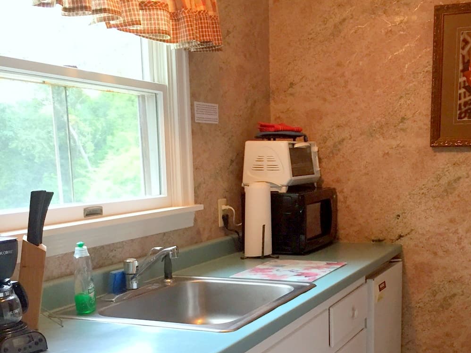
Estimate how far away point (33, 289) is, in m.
1.524
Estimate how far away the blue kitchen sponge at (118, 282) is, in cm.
198.3
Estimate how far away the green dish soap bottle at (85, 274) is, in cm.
175.4
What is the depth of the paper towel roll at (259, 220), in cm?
265.6
